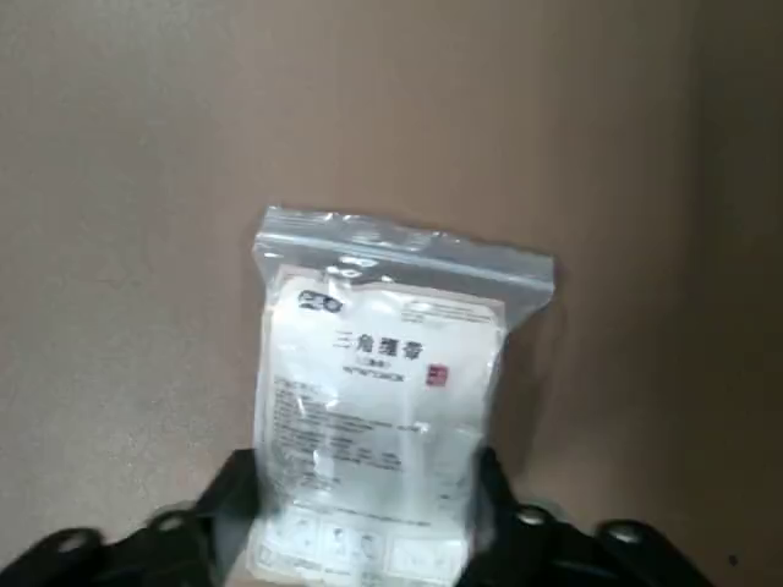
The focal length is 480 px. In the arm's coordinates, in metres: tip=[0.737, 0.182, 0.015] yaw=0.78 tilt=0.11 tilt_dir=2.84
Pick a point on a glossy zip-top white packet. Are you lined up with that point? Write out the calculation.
Glossy zip-top white packet: at (381, 416)
Where the gripper would land: (367, 461)
Offset right in the picture ≈ 0.006 m
Offset up in the picture ≈ 0.021 m
Picture right, in the arm's axes = (cos(yaw), sin(yaw)) = (cos(0.78), sin(0.78)) = (0.711, 0.703)
Picture up, in the arm's axes = (-sin(yaw), cos(yaw)) = (-0.703, 0.711)
Move = offset right * picture right + offset up * picture up = 0.006 * (0.711, 0.703) + 0.021 * (-0.703, 0.711) = (-0.010, 0.019) m
Target = tip + move = (0.737, 0.182) + (-0.010, 0.019) = (0.727, 0.201) m
Length of the move = sqrt((-0.010)^2 + 0.019^2) = 0.021 m
Lined up (within 0.02 m)? 0.021 >= 0.02, so no
